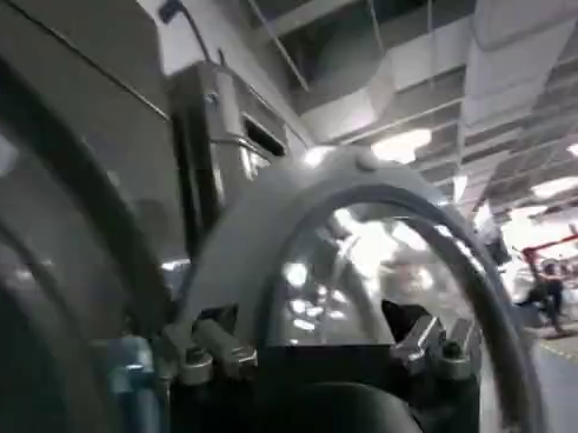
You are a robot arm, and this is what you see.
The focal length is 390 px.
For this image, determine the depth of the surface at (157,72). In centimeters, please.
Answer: approx. 43.8 centimeters
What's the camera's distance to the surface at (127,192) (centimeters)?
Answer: approx. 32.4 centimeters
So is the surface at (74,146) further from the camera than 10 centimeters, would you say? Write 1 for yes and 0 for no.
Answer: 1
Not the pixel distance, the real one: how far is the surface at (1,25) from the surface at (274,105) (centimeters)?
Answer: approx. 428.3 centimeters
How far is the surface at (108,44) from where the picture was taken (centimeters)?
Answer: approx. 37.0 centimeters
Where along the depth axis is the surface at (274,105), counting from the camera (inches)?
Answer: approx. 173.0 inches
